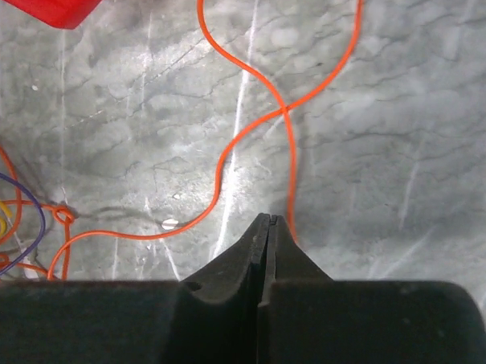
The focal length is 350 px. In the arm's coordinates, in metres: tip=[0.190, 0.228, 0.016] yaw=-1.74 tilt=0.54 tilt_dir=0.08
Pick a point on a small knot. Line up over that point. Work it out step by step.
Small knot: pixel (63, 214)
Spot straight below the gripper: (273, 213)
Offset right in the image ≈ -0.104 m
Offset up in the image ≈ -0.007 m
Image right, in the arm's axes = (cos(yaw), sin(yaw)) = (cos(-1.74), sin(-1.74)) = (-0.168, -0.986)
Image up, in the arm's axes = (-sin(yaw), cos(yaw)) = (0.986, -0.168)
Move = offset right · image right + offset up · image up = -0.104 · (-0.168, -0.986) + (-0.007) · (0.986, -0.168) = (0.011, 0.104) m
Target = tip + move = (0.190, 0.228) + (0.011, 0.104) = (0.201, 0.332) m
Distance to move = √(0.011² + 0.104²) = 0.105 m
Already lined up (within 0.02 m)? 0.105 ≥ 0.02, so no
